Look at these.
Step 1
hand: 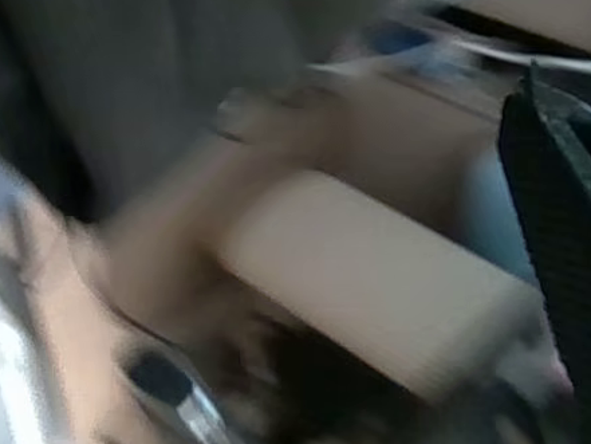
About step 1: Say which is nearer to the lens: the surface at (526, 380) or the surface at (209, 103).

The surface at (209, 103)

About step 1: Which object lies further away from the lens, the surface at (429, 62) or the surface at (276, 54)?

The surface at (429, 62)

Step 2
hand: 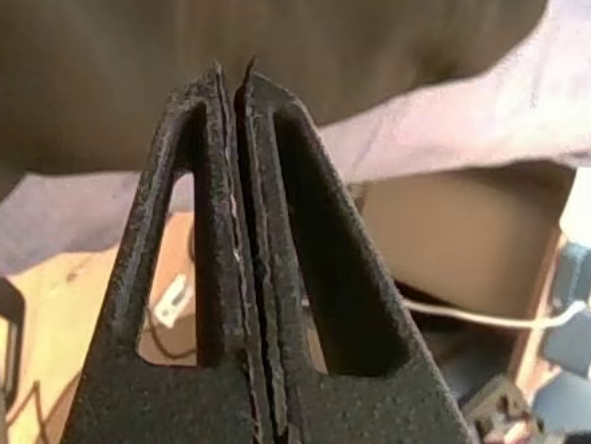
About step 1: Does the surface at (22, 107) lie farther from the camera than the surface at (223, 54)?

No

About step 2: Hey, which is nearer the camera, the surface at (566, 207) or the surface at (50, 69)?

The surface at (50, 69)

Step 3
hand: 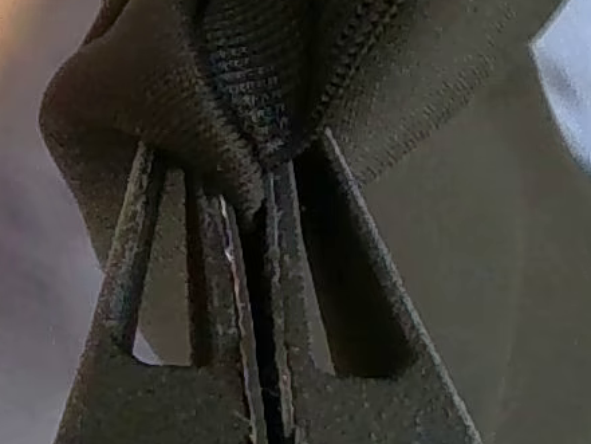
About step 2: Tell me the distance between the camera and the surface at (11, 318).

Approx. 36.4 inches

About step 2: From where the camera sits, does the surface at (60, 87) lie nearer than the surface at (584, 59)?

Yes

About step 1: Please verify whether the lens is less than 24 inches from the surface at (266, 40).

Yes

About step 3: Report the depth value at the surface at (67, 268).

Approx. 14.0 inches

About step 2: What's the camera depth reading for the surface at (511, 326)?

Approx. 57.4 inches

